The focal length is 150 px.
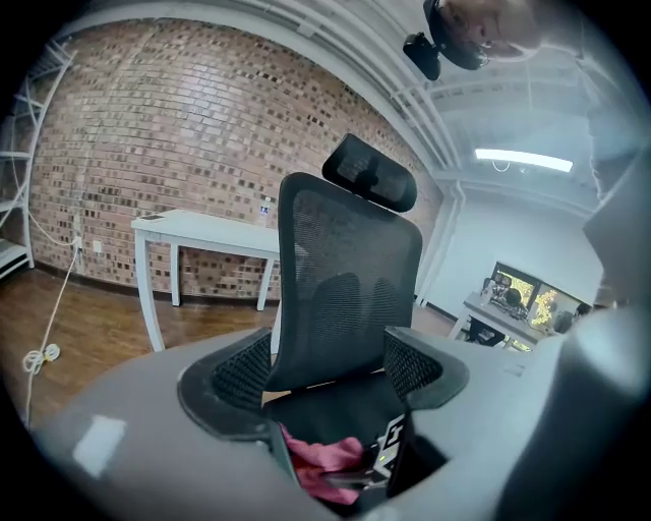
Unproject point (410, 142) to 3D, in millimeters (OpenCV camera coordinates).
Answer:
(1181, -1596, 1701)

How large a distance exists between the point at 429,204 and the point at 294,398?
3237 millimetres

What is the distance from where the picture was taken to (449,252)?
251.6 centimetres

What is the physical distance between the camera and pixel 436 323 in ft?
6.800

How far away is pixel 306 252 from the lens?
327 mm

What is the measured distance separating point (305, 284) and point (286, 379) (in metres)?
0.228

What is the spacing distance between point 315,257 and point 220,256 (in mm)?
1068

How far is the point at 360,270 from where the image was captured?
38.9 centimetres

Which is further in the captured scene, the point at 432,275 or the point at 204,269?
the point at 432,275

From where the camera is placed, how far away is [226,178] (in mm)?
912

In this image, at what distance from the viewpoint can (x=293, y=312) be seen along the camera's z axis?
299 millimetres

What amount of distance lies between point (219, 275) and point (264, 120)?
125.5cm

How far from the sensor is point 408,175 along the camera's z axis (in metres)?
0.459

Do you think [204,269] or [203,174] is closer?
[203,174]

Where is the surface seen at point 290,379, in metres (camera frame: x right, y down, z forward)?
(-0.083, 0.285, 0.297)

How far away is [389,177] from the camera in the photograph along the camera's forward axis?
446 millimetres

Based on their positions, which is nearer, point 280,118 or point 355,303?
point 355,303

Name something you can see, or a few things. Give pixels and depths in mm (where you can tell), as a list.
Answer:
- seat [335,401]
- cloth [319,457]
- backrest [346,285]: 365 mm
